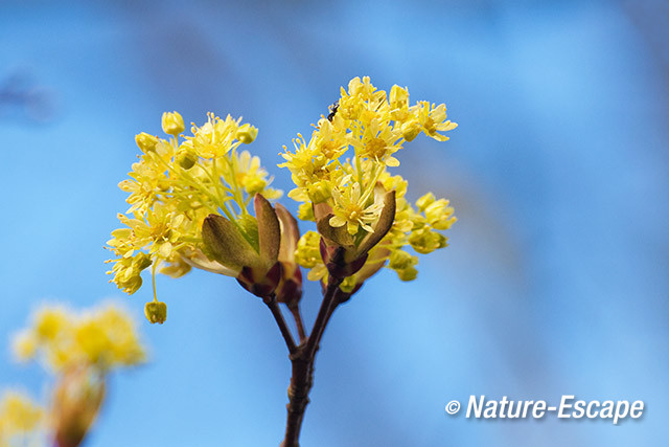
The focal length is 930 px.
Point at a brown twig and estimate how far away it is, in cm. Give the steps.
Location: (280, 322)
Edge pixels: (269, 296), (294, 352)
Size in the image = sqrt((294 - 269)^2 + (352 - 296)^2) = 61 px
Actual size ≈ 1.3 cm
Depth = focal length * actual size / size in the image = 930 * 1.3 / 61 = 19.8 cm
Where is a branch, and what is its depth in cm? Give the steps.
Location: (322, 316)
Edge pixels: (308, 358), (336, 278)
Size in the image = sqrt((336 - 308)^2 + (358 - 278)^2) = 85 px
Actual size ≈ 1.8 cm
Depth = focal length * actual size / size in the image = 930 * 1.8 / 85 = 19.7 cm
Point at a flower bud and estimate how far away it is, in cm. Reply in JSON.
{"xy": [427, 241], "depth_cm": 20.8}
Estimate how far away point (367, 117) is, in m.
0.197
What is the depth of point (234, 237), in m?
0.196
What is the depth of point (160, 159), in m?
0.201
